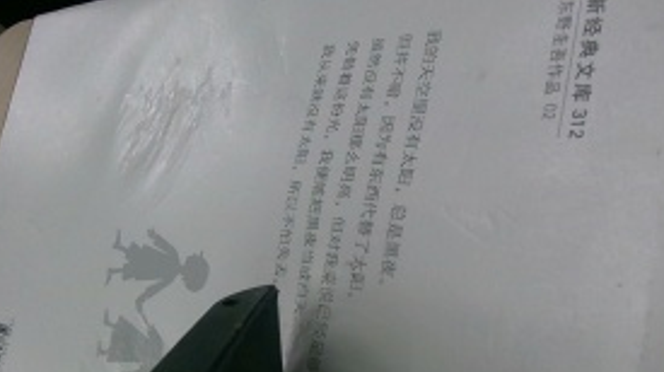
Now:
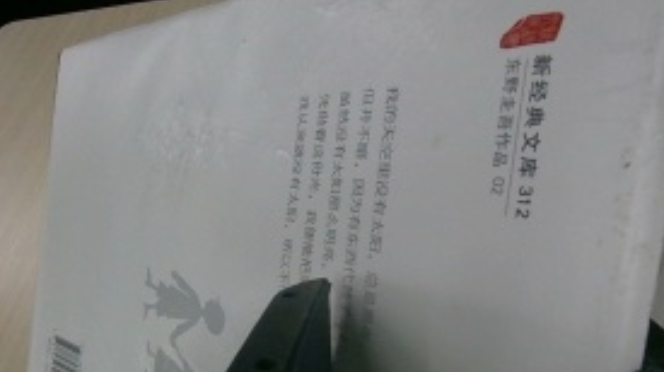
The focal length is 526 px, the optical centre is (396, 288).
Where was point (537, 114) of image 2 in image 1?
moved
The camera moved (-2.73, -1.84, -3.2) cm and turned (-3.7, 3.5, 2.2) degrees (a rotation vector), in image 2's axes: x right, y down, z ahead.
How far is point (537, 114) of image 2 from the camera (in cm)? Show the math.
Match in image 1: it moved, so can't triangulate
Depth by eye ≈ 8.5 cm
